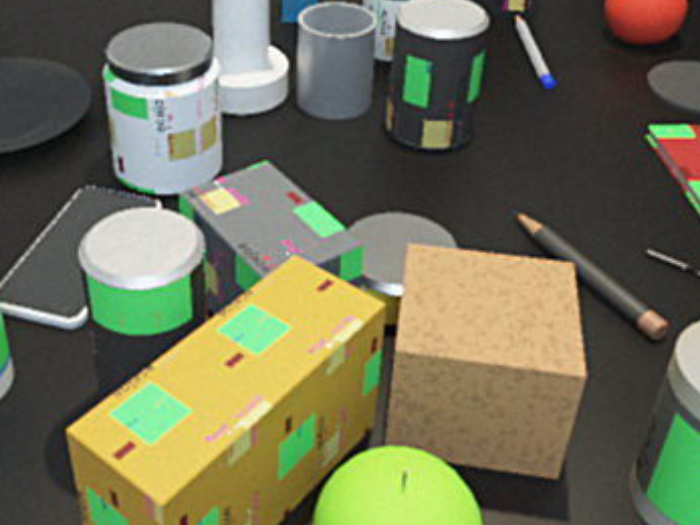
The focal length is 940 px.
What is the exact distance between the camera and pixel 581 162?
2.591 ft

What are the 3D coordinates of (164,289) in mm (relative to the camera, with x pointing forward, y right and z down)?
(472, -94, 14)

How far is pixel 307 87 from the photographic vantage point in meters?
0.814

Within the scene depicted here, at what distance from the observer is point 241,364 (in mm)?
460

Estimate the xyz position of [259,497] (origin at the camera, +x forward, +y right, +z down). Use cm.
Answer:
(47.3, -4.5, 11.6)

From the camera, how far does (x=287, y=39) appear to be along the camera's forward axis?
3.080ft

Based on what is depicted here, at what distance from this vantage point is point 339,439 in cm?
52.7

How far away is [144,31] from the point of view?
0.698 meters

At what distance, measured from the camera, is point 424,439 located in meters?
0.535

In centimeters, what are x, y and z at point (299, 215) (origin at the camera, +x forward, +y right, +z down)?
(58.9, -3.2, -3.0)

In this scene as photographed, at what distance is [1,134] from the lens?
77.2cm

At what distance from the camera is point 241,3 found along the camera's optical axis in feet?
2.517
